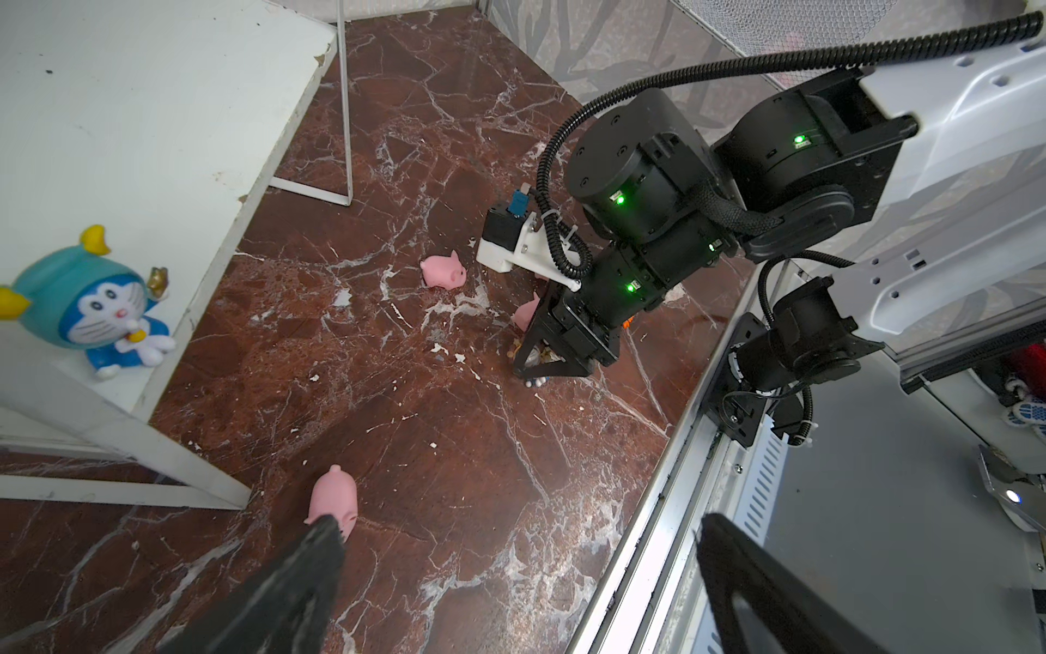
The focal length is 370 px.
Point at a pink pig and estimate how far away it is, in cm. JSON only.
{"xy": [333, 503], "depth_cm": 25.8}
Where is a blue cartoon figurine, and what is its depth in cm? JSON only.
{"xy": [96, 305], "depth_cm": 11.5}
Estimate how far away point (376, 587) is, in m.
0.265
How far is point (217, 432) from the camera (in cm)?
27.5
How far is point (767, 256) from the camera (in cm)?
22.9
